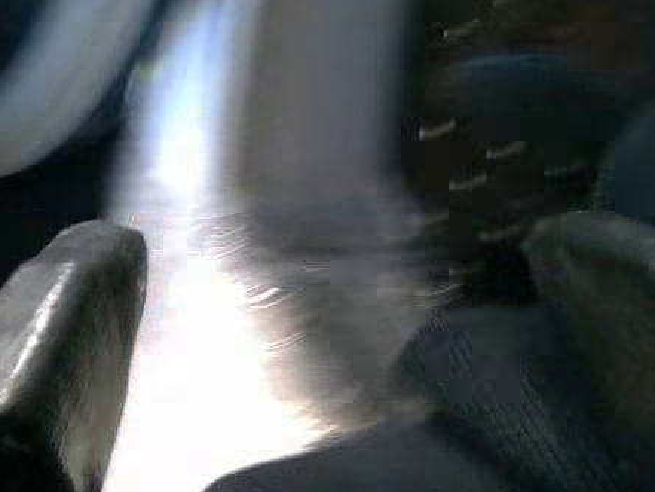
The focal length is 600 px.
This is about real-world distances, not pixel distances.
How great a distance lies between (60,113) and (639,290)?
288 mm

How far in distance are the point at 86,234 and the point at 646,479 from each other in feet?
0.26

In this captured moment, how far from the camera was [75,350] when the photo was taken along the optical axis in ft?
0.20

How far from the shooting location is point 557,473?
8.7cm

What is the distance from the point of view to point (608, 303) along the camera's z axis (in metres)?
0.08

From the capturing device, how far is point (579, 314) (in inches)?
3.51

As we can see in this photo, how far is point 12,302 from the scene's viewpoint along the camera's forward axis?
63 mm

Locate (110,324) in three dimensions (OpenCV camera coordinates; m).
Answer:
(-0.027, 0.010, 0.073)

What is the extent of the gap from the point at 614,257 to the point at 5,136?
30.5 centimetres

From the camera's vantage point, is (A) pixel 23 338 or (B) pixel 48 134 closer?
(A) pixel 23 338

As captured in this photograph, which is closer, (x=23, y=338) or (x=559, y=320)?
(x=23, y=338)

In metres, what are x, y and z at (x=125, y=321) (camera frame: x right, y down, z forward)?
(-0.028, 0.010, 0.080)

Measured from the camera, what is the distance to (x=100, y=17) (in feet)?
0.88

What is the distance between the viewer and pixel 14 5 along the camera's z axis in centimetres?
26.5

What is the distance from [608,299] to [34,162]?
303mm

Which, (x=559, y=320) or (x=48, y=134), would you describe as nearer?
(x=559, y=320)

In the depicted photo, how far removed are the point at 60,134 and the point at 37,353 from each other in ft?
0.90

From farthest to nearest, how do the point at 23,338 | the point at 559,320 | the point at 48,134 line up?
the point at 48,134 > the point at 559,320 > the point at 23,338

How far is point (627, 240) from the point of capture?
0.08 m

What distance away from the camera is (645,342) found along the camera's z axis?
0.250ft

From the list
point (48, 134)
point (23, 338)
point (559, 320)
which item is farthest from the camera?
point (48, 134)

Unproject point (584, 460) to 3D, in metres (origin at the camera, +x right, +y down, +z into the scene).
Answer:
(0.036, 0.030, 0.086)

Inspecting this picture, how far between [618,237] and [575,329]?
15mm
